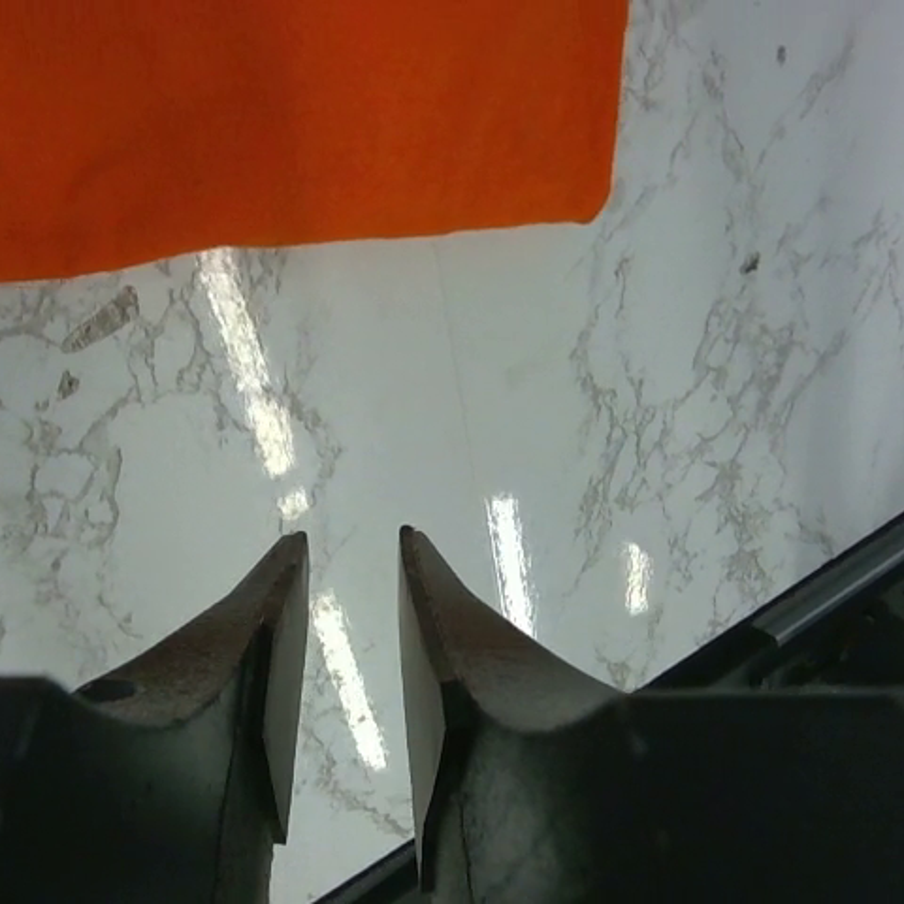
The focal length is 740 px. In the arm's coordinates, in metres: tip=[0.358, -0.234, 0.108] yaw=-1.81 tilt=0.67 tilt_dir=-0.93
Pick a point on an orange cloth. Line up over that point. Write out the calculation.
Orange cloth: at (38, 136)
Where the gripper would land: (205, 405)
Offset right in the picture ≈ -0.039 m
Offset up in the picture ≈ 0.079 m
Picture right, in the arm's axes = (cos(yaw), sin(yaw)) = (cos(-1.81), sin(-1.81)) = (-0.237, -0.972)
Picture up, in the arm's axes = (-sin(yaw), cos(yaw)) = (0.972, -0.237)
Move = offset right * picture right + offset up * picture up = -0.039 * (-0.237, -0.972) + 0.079 * (0.972, -0.237) = (0.086, 0.019) m
New position = tip + move = (0.358, -0.234) + (0.086, 0.019) = (0.444, -0.215) m
Length of the move = sqrt(0.086^2 + 0.019^2) = 0.088 m
Lined up before moving (within 0.02 m)? 0.088 >= 0.02, so no
